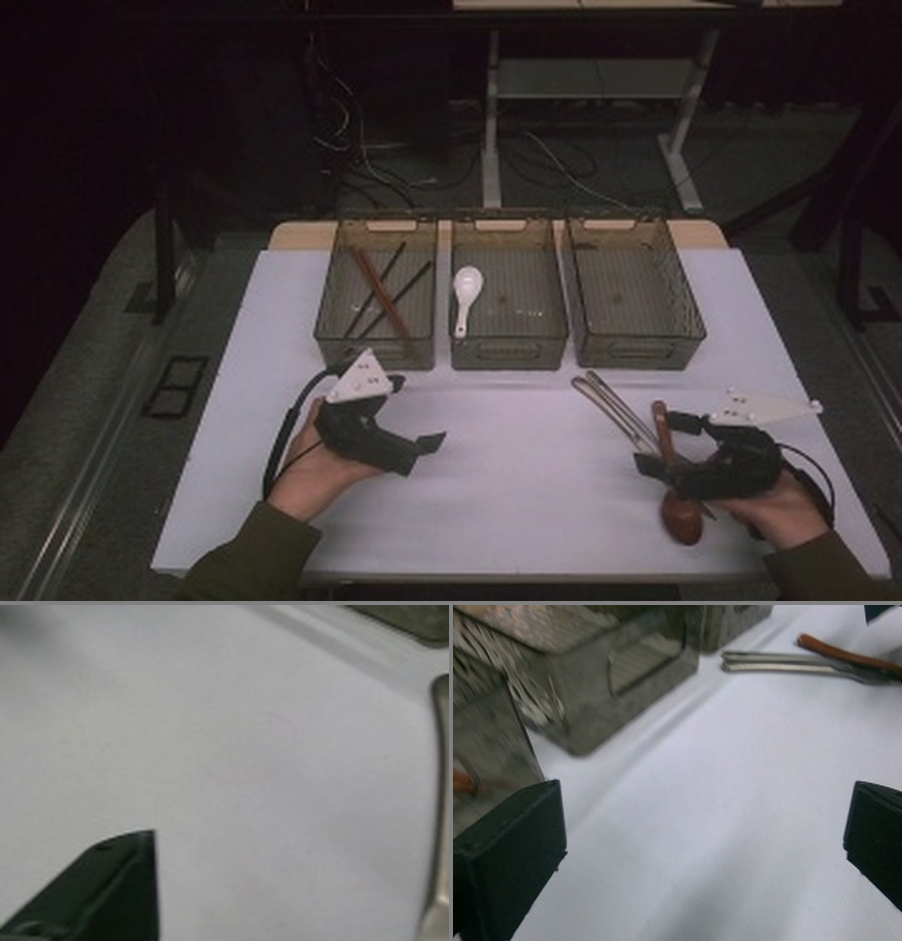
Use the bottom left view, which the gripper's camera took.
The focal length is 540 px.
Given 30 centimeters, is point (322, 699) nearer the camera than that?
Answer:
Yep.
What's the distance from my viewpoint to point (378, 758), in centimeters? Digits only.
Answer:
19.1
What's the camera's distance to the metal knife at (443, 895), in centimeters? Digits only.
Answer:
14.5
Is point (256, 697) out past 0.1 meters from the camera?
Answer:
Yep.
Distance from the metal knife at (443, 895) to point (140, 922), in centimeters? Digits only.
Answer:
9.9
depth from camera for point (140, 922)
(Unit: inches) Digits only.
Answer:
3.2
